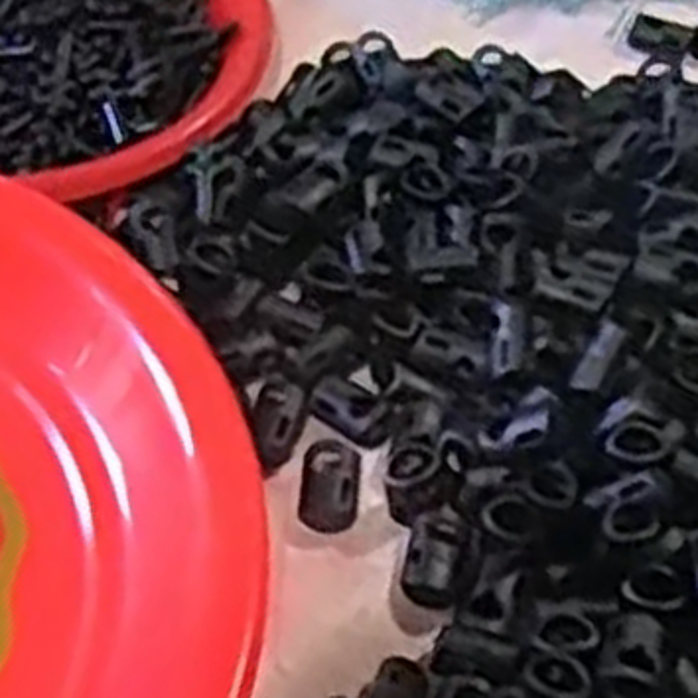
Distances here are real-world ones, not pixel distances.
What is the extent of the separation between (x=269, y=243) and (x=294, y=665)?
0.396 feet

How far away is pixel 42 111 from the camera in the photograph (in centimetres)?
41.5

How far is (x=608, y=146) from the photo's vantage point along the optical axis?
397 millimetres

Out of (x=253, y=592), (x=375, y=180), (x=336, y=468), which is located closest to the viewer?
(x=253, y=592)

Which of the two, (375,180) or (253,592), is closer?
(253,592)

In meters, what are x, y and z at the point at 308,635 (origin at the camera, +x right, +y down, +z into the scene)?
(-0.009, 0.063, 0.324)

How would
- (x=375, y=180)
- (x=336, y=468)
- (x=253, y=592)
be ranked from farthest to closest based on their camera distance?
(x=375, y=180), (x=336, y=468), (x=253, y=592)

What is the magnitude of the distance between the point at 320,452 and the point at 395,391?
2.6cm

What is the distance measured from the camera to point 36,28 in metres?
0.427

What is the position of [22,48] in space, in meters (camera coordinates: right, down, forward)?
(-0.097, -0.090, 0.424)

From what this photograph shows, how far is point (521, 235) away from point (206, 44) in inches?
4.95

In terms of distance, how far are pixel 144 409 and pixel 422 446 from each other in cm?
6.7

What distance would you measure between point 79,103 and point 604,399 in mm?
175

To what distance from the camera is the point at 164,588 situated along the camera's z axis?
1.055 ft

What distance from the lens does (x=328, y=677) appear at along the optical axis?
1.046ft

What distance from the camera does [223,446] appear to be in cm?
33.3

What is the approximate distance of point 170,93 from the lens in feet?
1.395

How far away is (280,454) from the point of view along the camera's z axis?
1.164 ft

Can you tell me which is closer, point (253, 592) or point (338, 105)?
point (253, 592)

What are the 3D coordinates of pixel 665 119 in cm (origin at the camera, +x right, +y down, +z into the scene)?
(8.7, -6.3, 40.3)

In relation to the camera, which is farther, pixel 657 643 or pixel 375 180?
pixel 375 180

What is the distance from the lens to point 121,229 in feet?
1.297

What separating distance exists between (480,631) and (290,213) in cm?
12.7
